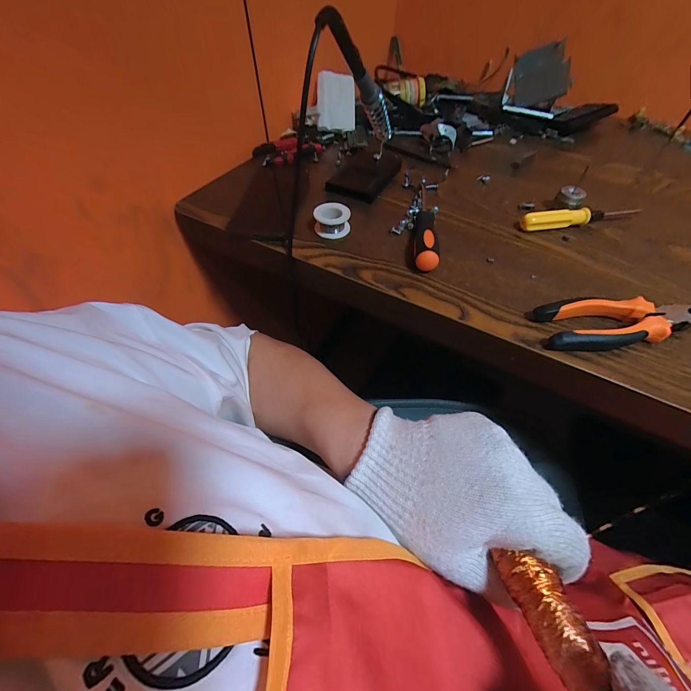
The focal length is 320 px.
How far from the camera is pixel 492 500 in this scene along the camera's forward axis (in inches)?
6.64

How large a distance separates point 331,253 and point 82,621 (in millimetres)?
334

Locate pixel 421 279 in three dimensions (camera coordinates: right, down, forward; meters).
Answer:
(0.080, -0.070, 0.336)

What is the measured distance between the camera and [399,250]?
36.5cm

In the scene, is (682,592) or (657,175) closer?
(682,592)

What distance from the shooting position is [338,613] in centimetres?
13.8

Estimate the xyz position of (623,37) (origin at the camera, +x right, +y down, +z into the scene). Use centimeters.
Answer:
(47.2, -52.2, 53.7)

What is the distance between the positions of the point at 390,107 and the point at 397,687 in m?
0.701

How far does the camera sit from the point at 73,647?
0.095 m

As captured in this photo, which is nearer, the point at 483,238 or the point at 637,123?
the point at 483,238

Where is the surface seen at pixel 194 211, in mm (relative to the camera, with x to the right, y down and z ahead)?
(-199, -177, 416)

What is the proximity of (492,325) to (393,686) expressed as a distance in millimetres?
259

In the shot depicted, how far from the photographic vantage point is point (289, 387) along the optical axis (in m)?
0.292

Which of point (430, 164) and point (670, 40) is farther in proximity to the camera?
point (670, 40)

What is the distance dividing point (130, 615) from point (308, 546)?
68mm

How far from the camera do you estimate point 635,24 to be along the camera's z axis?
51.9 centimetres

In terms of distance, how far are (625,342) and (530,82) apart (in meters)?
0.509

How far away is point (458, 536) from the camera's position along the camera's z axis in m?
0.175

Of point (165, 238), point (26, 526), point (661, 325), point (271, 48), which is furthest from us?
point (165, 238)

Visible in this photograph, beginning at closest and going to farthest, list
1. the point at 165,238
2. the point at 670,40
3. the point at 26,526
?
the point at 26,526, the point at 165,238, the point at 670,40

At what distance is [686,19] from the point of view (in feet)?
1.643

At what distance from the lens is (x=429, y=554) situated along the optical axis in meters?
0.187

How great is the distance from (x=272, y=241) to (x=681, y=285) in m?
0.445
